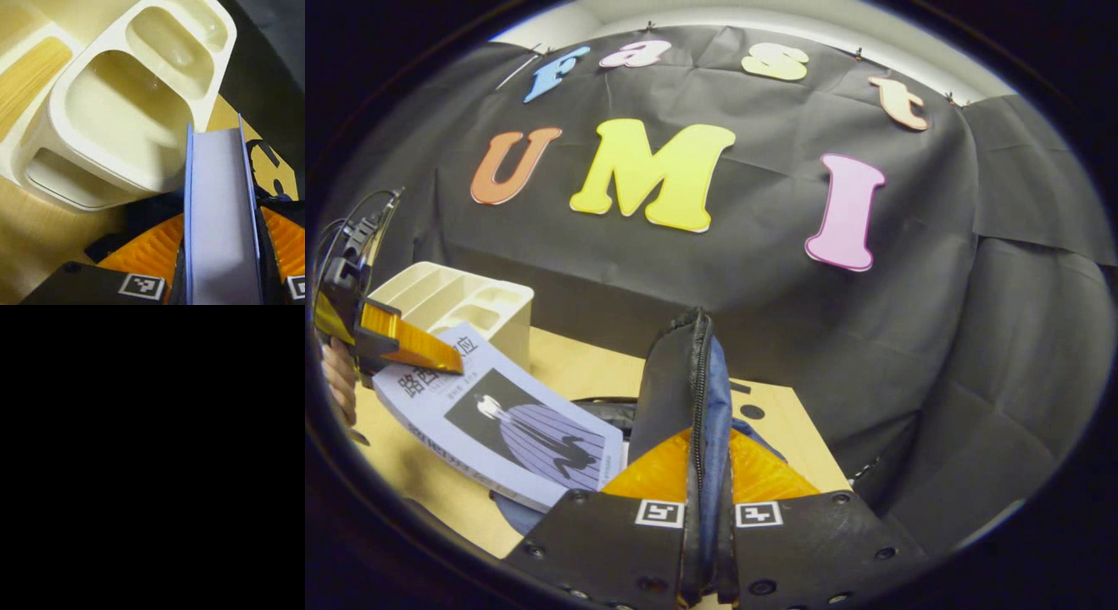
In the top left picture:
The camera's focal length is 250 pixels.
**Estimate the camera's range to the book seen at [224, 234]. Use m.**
0.116 m.

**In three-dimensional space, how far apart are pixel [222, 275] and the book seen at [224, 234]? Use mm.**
About 26 mm, straight-line.

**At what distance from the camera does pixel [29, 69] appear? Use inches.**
About 9.8 in.

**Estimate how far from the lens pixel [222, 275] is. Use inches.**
Roughly 4.0 in.

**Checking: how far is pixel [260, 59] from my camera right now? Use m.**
Around 0.425 m.

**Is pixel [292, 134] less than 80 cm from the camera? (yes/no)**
Yes.

